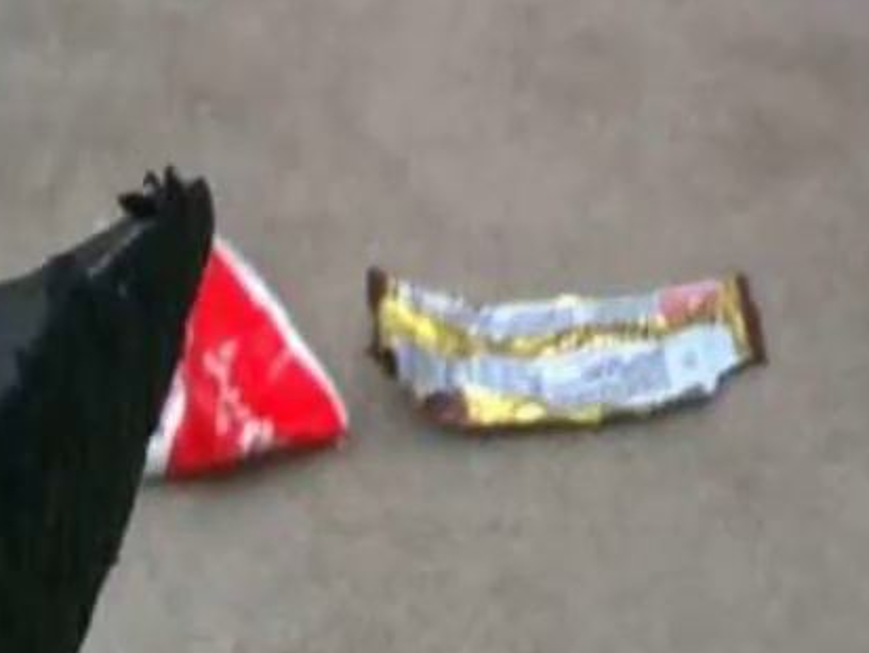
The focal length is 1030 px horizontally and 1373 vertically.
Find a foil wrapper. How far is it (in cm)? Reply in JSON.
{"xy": [564, 352], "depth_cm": 51.8}
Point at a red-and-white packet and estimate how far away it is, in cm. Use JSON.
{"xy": [243, 373], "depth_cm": 49.7}
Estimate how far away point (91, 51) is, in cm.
77.5
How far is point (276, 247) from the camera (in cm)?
60.8
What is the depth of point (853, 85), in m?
0.677
